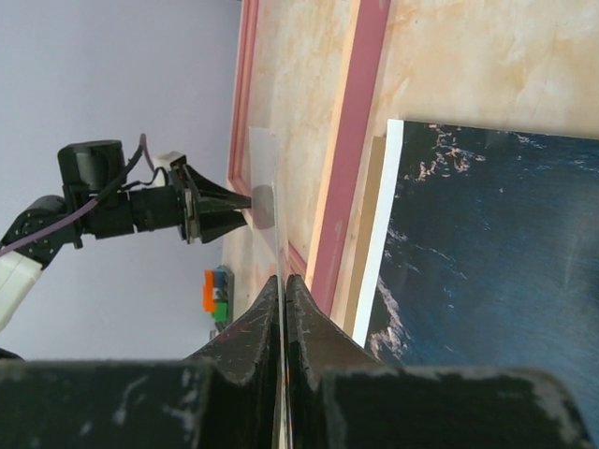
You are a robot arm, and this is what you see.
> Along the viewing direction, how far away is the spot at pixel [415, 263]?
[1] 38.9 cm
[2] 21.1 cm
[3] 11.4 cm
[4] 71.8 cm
[2] 21.1 cm
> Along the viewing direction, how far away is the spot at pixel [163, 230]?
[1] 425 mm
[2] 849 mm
[2] 849 mm
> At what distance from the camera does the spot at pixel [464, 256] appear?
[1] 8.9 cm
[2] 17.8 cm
[2] 17.8 cm
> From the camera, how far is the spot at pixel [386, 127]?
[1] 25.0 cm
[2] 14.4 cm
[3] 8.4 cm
[1] 25.0 cm
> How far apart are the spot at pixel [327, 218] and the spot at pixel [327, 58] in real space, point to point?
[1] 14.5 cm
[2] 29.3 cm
[1] 14.5 cm
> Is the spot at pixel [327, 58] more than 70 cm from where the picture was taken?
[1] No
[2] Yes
[1] No
